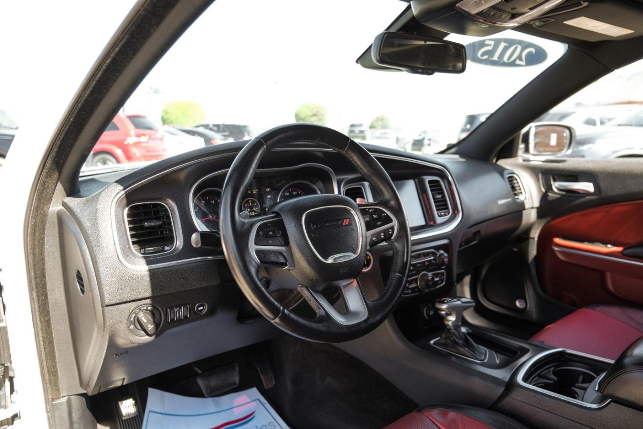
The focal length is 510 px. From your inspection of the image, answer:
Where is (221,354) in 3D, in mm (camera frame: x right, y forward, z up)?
(-453, 2291, -632)

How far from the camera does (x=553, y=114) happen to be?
8.61 feet

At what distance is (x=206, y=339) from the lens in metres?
1.84

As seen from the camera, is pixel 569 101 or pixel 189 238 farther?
pixel 569 101

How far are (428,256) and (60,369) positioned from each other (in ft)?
4.71

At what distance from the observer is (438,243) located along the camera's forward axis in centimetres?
219

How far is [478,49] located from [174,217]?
1584 mm

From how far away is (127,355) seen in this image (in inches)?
64.1

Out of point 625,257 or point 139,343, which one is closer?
point 139,343

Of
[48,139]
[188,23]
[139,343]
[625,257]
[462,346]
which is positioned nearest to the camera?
[188,23]

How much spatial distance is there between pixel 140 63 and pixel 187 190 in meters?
0.65

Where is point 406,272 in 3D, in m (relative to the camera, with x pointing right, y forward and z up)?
(0.27, 1.61, -0.18)

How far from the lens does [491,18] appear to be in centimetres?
154

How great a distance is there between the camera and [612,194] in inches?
95.9

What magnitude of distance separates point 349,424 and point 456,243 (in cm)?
91

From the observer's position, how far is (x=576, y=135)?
9.20 ft

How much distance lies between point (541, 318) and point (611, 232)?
580 millimetres

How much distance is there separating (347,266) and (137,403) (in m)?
1.15

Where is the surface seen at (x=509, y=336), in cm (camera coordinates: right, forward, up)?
(75, 203, -49)

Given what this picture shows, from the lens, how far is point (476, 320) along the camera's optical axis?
112 inches

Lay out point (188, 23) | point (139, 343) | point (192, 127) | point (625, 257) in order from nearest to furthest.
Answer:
point (188, 23) < point (139, 343) < point (625, 257) < point (192, 127)

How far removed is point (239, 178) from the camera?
133 cm
